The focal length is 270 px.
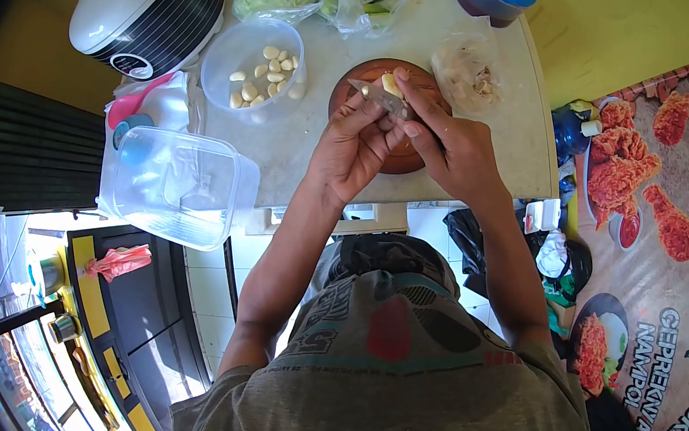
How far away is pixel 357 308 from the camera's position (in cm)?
28.9

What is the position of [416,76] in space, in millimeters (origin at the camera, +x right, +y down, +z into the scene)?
(109, -218, 371)

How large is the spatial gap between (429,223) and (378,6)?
104.6cm

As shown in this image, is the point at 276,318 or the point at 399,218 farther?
the point at 399,218

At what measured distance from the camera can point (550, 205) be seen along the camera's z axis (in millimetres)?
1162

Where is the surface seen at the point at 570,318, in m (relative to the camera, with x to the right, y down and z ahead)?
(1.331, 0.629, 1.094)

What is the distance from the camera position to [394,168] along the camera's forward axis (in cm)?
40.6

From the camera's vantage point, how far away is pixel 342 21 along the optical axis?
0.319 metres

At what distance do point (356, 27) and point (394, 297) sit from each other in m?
0.368

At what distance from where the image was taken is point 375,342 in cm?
21.9

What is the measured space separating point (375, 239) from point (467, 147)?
0.993 ft

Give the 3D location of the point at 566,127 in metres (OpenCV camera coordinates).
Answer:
(1.185, -0.478, 1.027)

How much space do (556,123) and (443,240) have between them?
0.922 meters

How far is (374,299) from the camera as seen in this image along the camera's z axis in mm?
305

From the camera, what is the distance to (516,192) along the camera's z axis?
41.1cm

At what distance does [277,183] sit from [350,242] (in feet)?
0.526

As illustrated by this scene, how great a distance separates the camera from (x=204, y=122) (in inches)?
15.79

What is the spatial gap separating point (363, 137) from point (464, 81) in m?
0.247

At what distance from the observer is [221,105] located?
37.2cm
